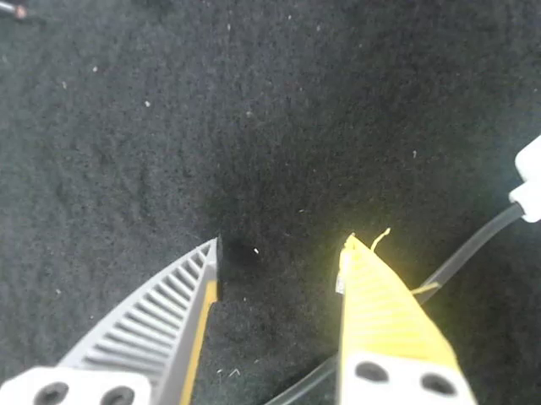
Tell me the distance between the camera and point (520, 40). Give it in inches. No need to be exact.
5 in.
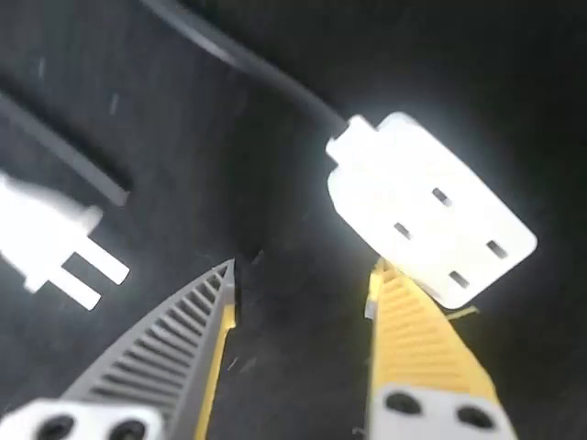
Tell me the distance between the camera and point (337, 147). Give it in inches. No need to be exact.
4 in.
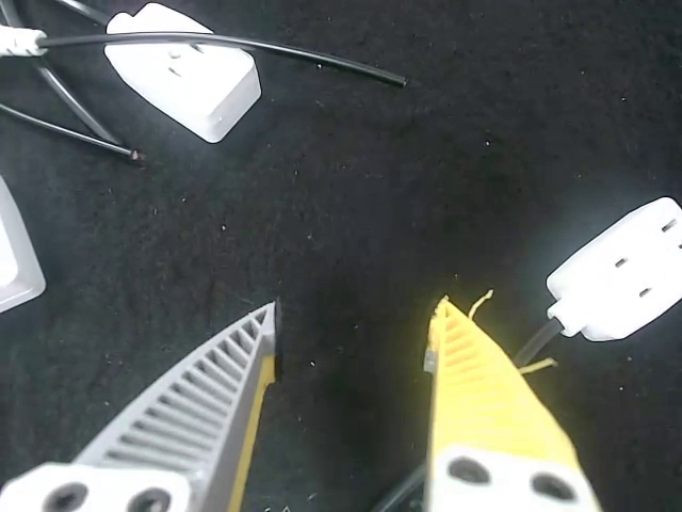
Tell me the distance between the camera and point (506, 297). Give it in inches. No need to be exact.
7 in.
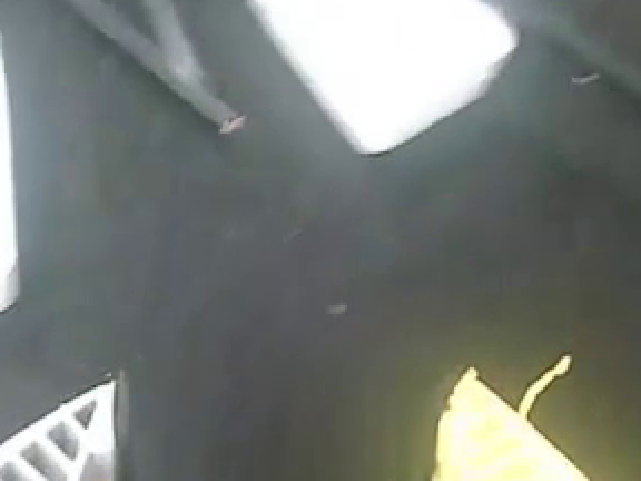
Tell me the distance between the camera and point (461, 179). Give it in inches. No need to be exact.
8 in.
